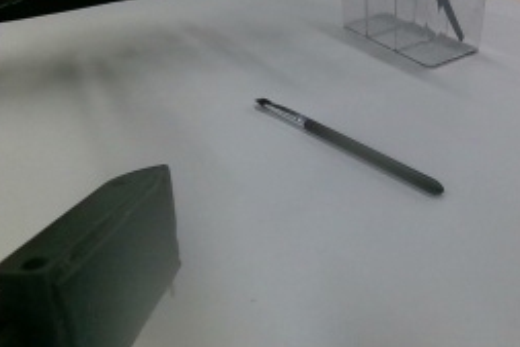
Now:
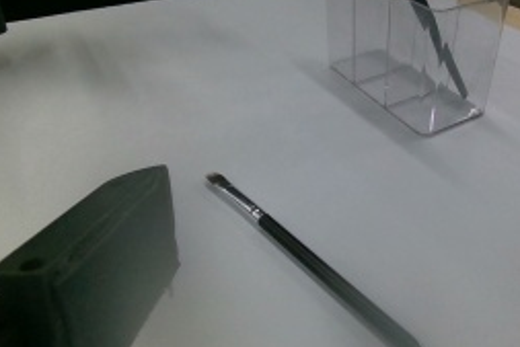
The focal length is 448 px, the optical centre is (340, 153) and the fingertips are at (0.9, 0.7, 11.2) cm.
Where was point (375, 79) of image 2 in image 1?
[385, 32]
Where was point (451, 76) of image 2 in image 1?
[449, 21]
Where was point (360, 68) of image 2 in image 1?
[372, 26]
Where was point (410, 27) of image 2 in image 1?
out of view
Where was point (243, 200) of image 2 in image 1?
[289, 112]
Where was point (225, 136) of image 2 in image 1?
[264, 78]
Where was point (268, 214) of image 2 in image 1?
[311, 119]
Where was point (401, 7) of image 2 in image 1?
out of view
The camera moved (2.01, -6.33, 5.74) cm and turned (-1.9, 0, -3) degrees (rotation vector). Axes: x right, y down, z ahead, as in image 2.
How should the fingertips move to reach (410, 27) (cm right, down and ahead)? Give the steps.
Match in image 1: out of view, so can't triangulate
Estimated depth ~ 26.1 cm
Right of the camera = (x - centre x) * depth / focal length = (410 - 340) * 26.1 / 448 = 4.1 cm
Down from the camera = (y - centre y) * depth / focal length = (27 - 153) * 26.1 / 448 = -7.3 cm
Offset = (right, down, depth) - fingertips = (4.1, -7.3, 26.1) - (0.9, 0.7, 11.2) = (3.2, -8.0, 14.9) cm
Between the fingers? no
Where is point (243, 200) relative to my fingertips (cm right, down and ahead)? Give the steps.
Match in image 1: (289, 112)
Lens distortion: small
With the camera's turn undone = (289, 112) rotated by (1.9, 0, 3) degrees = (291, 94)
Disparity in y = 94 - 200 = -106 px
Pixels from centre = 94 - 153 = -59 px
Depth = (focal length * move down - pixels from centre * move ahead) / disparity = (448 * (-6.33) - (-59) * 5.74) / (-106) = (-2835.84 - (-338.66)) / (-106) = -2497.18 / (-106) = 23.6 cm
Right of the camera = (x - centre x) * depth / focal length = (243 - 340) * 23.6 / 448 = -5.1 cm
Down from the camera = (y - centre y) * depth / focal length = (200 - 153) * 23.6 / 448 = 2.5 cm
Offset = (right, down, depth) - fingertips = (-5.1, 2.5, 23.6) - (0.9, 0.7, 11.2) = (-6.0, 1.8, 12.4) cm
Between the fingers? no
